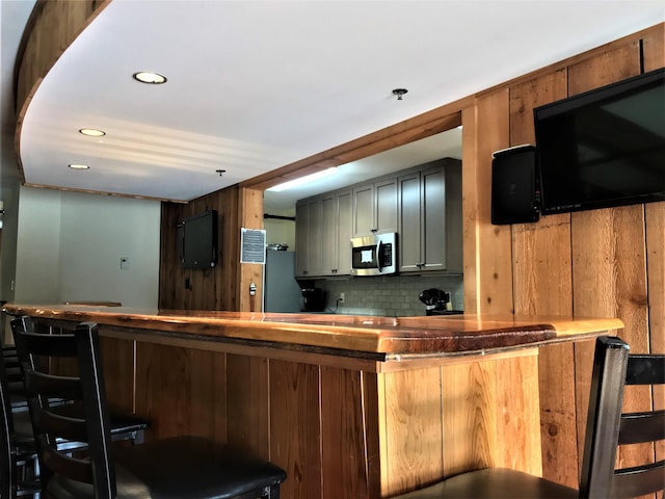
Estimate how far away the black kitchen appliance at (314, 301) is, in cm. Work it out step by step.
Opposite edges: (302, 299), (327, 299)
Real span ≈ 30.1 cm
Span in pixels = 327 - 302 = 25 px
Focal length ≈ 520 px
Distance from the camera = focal length * real span / span in pixels = 520 * 30.1 / 25 = 626.1 cm
